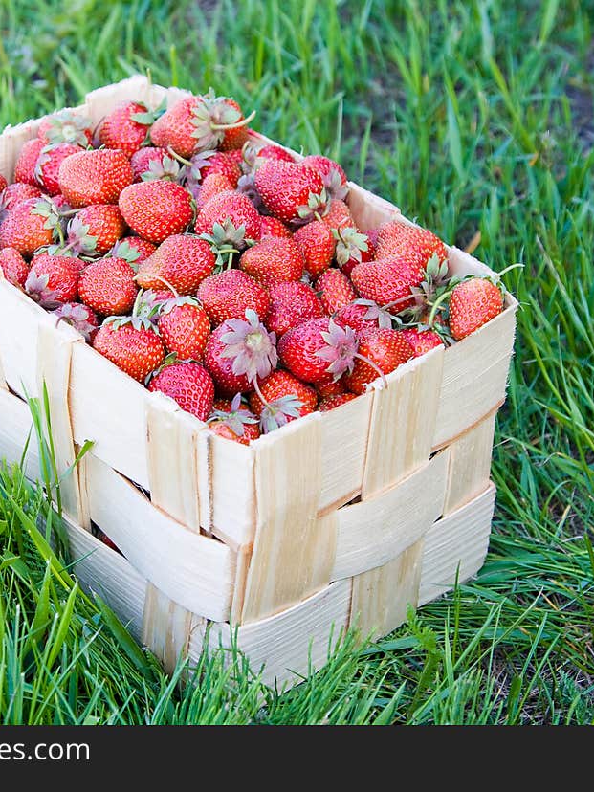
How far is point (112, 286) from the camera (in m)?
1.02
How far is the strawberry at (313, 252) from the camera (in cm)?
104.3
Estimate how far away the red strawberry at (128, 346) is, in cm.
98.5
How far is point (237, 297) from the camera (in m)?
1.00
